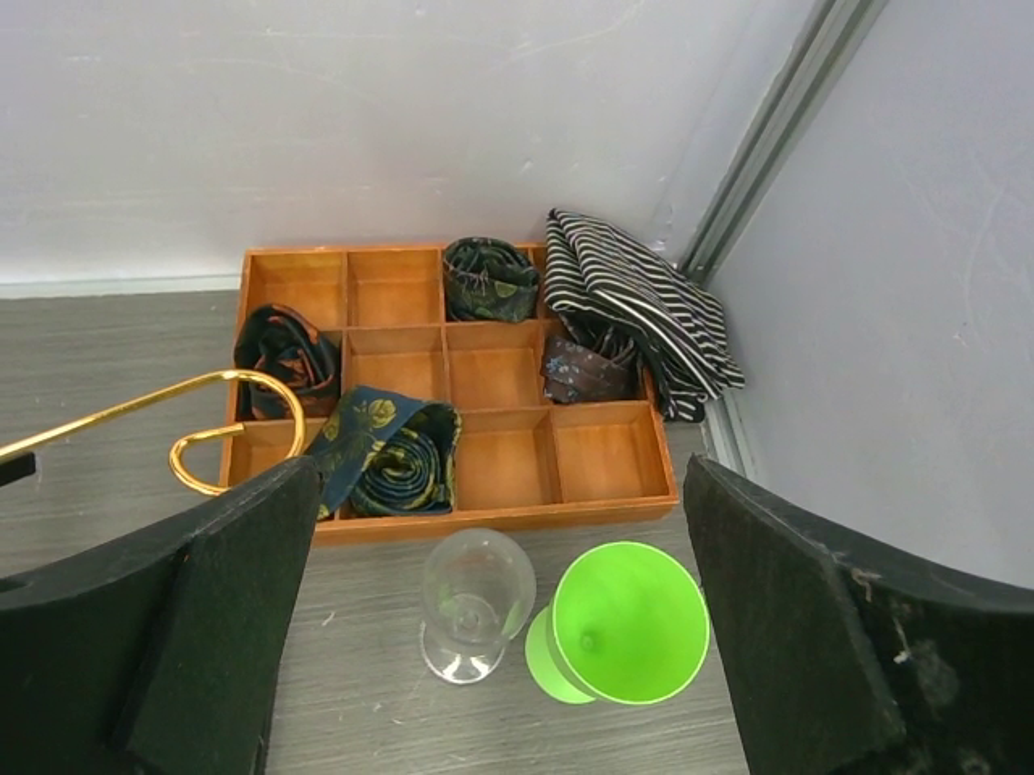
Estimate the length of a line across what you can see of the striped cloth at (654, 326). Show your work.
True size: about 22.1 cm
Edge pixels: (546, 233), (726, 388)
Size in pixels = sqrt((726 - 546)^2 + (388 - 233)^2) = 238 px
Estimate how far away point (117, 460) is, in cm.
51.0
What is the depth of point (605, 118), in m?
0.505
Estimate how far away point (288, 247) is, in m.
0.584
